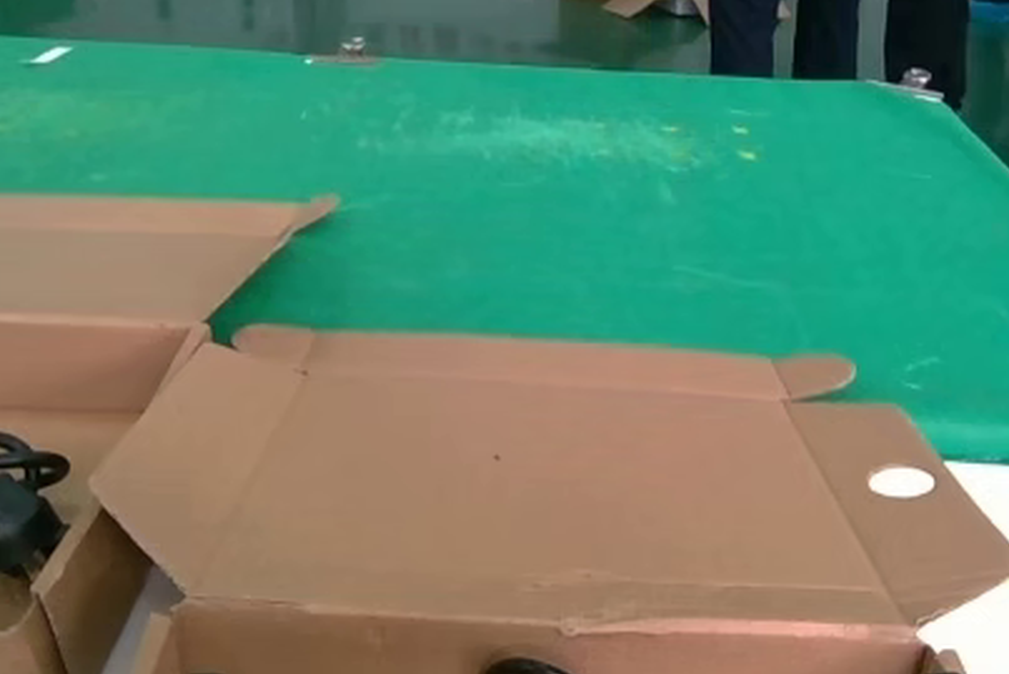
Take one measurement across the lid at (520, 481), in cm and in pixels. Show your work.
Physical size: about 31.7 cm
Opposite edges: (110, 459), (975, 506)
Size in pixels = sqrt((975 - 110)^2 + (506 - 459)^2) = 866 px
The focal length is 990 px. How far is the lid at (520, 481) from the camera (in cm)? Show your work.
Depth = focal length * physical size / size in pixels = 990 * 31.7 / 866 = 36.2 cm
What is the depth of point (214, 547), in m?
0.331
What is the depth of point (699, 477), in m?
0.391
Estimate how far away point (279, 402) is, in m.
0.428
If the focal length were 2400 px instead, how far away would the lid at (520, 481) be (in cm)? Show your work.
Depth = focal length * physical size / size in pixels = 2400 * 31.7 / 866 = 87.9 cm
